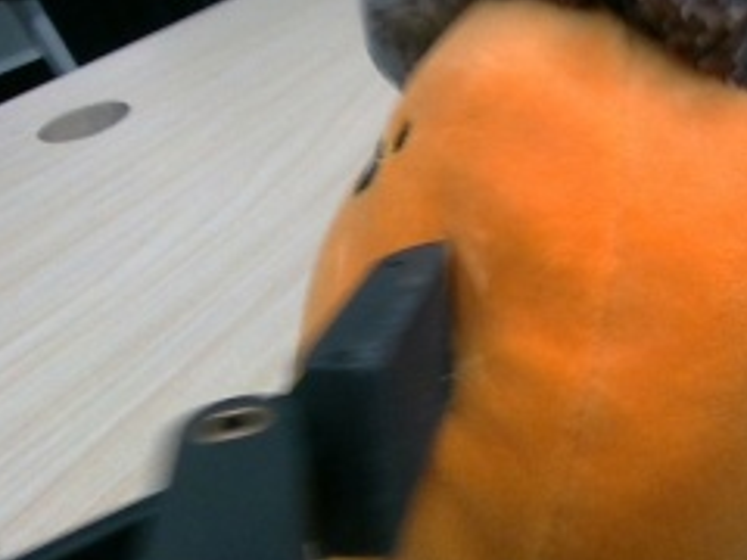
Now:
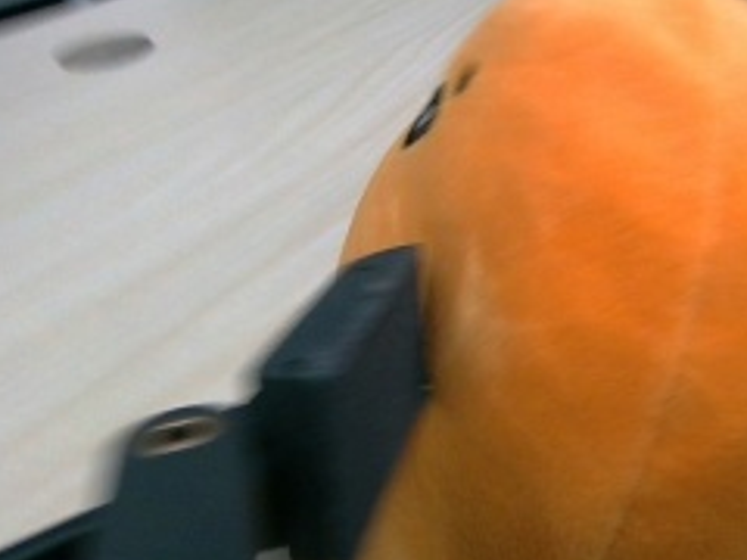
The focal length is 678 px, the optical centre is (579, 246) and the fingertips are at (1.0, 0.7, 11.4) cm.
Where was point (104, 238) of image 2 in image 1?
[95, 300]
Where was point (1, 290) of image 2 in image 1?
[2, 360]
